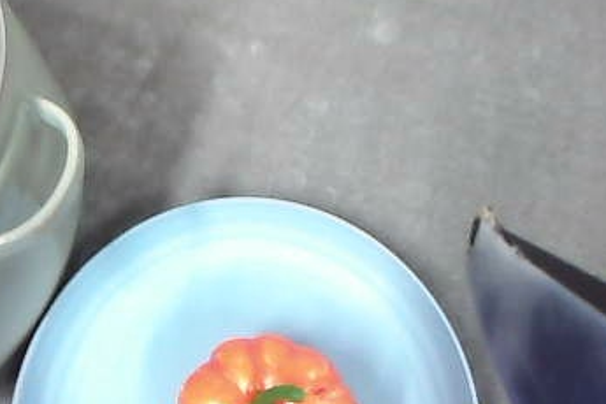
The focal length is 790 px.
sideways move needed to align with the blue plate @ (213,271)? Report lengths in millimeters.
Right: 10 mm
After a 140 mm push forward along its pointing axis, is the end effector still shy of the blue plate @ (213,271)?
A. Yes
B. No
A. Yes
Homework: in the wrist camera image, how far above or below the gripper axis is the blue plate @ (213,271)?
A. up: 154 mm
B. down: 154 mm
B. down: 154 mm
